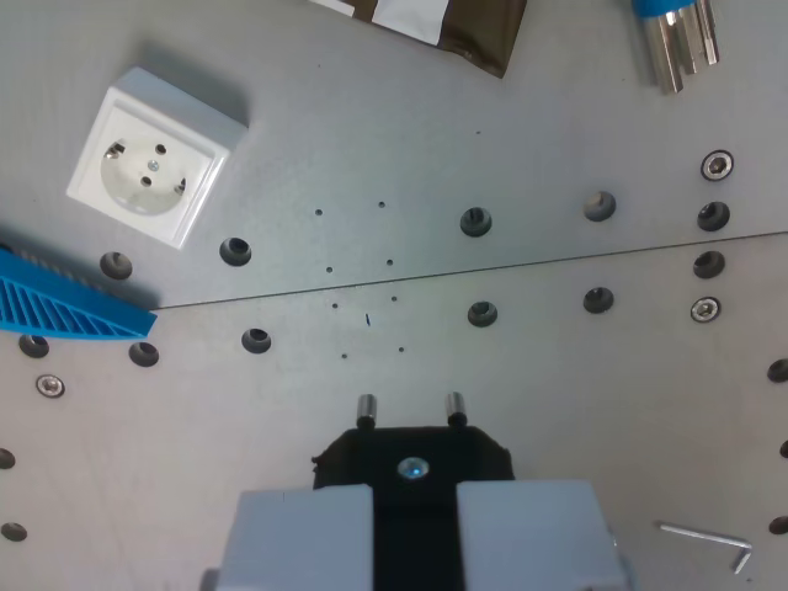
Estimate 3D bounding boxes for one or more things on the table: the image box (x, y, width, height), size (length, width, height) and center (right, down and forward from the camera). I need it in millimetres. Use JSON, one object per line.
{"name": "white power socket", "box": [66, 68, 180, 181], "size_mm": [60, 59, 51], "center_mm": [-116, -70, 384]}

